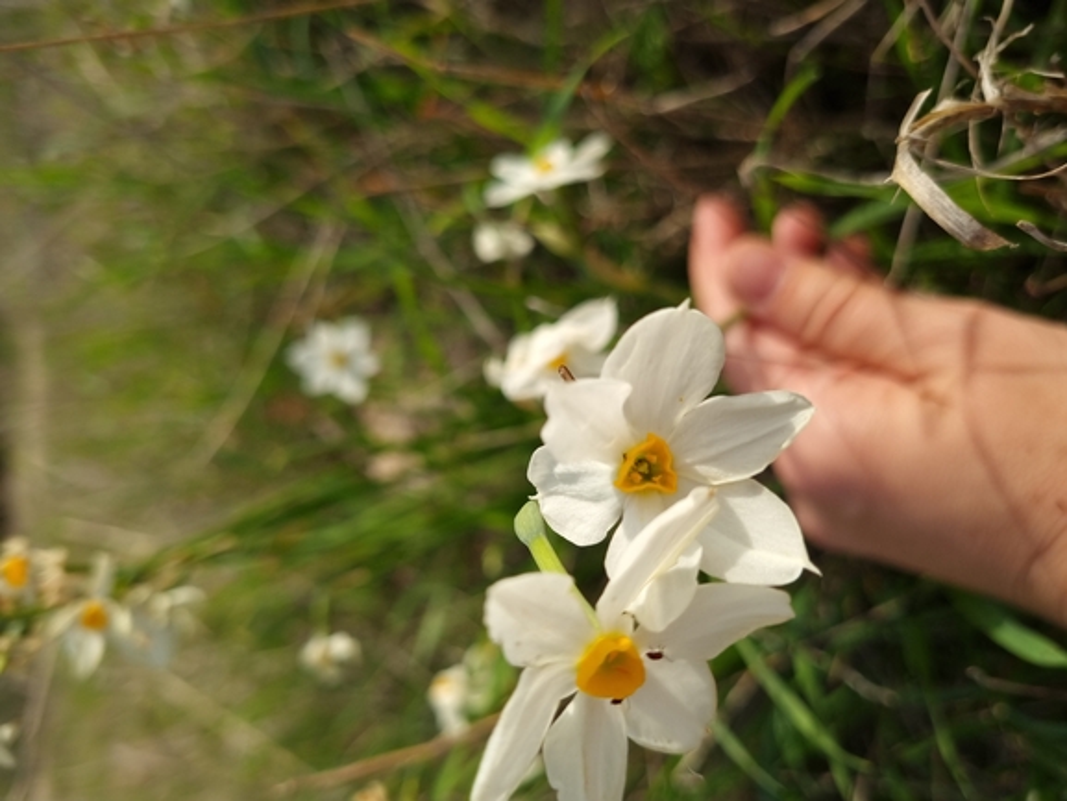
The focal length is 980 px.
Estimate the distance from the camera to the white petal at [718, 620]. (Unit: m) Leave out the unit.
0.126
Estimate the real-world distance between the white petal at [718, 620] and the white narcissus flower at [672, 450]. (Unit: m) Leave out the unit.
0.025
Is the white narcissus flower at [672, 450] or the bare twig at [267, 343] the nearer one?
white narcissus flower
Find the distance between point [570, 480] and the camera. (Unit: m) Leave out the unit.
0.131
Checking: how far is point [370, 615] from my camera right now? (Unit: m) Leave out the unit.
0.357
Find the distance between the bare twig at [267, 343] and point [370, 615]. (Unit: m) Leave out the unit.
0.106
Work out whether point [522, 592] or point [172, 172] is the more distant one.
point [172, 172]
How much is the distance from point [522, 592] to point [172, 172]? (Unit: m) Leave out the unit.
0.260
